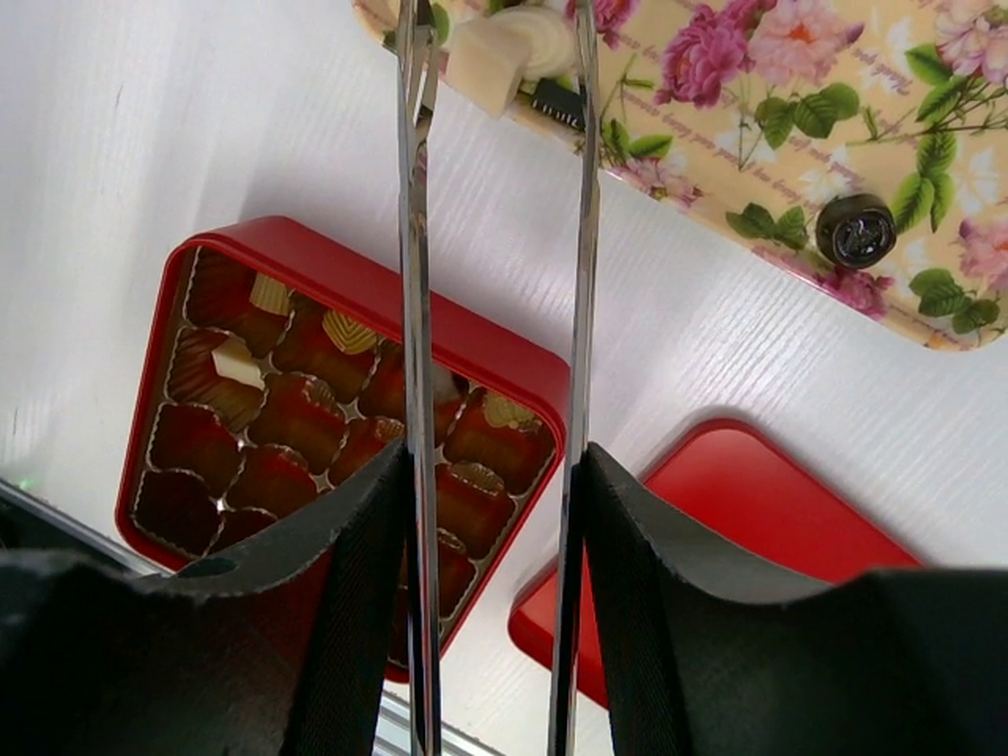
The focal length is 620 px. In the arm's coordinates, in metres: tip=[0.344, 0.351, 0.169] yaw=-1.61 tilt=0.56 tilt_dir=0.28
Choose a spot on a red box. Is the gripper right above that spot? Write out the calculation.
Red box: at (506, 378)
Where the gripper would land: (561, 309)
Offset right in the picture ≈ -0.016 m
Offset up in the picture ≈ -0.018 m
Picture right, in the arm's axes = (cos(yaw), sin(yaw)) = (cos(-1.61), sin(-1.61)) = (-0.039, -0.999)
Picture up, in the arm's axes = (-sin(yaw), cos(yaw)) = (0.999, -0.039)
Move = offset right × picture right + offset up × picture up = -0.016 × (-0.039, -0.999) + (-0.018) × (0.999, -0.039) = (-0.017, 0.017) m
Target = tip + move = (0.344, 0.351) + (-0.017, 0.017) = (0.327, 0.368) m
Length of the move = √((-0.017)² + 0.017²) = 0.024 m
Lined up (within 0.02 m)? 0.024 ≥ 0.02, so no
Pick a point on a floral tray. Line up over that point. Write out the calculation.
Floral tray: at (753, 111)
Where the gripper would land: (561, 309)
Offset right in the picture ≈ 0.073 m
Offset up in the picture ≈ 0.085 m
Picture right, in the arm's axes = (cos(yaw), sin(yaw)) = (cos(-1.61), sin(-1.61)) = (-0.039, -0.999)
Picture up, in the arm's axes = (-sin(yaw), cos(yaw)) = (0.999, -0.039)
Move = offset right × picture right + offset up × picture up = 0.073 × (-0.039, -0.999) + 0.085 × (0.999, -0.039) = (0.082, -0.076) m
Target = tip + move = (0.344, 0.351) + (0.082, -0.076) = (0.426, 0.275) m
Length of the move = √(0.082² + (-0.076)²) = 0.112 m
Lined up before moving (within 0.02 m)? 0.112 ≥ 0.02, so no
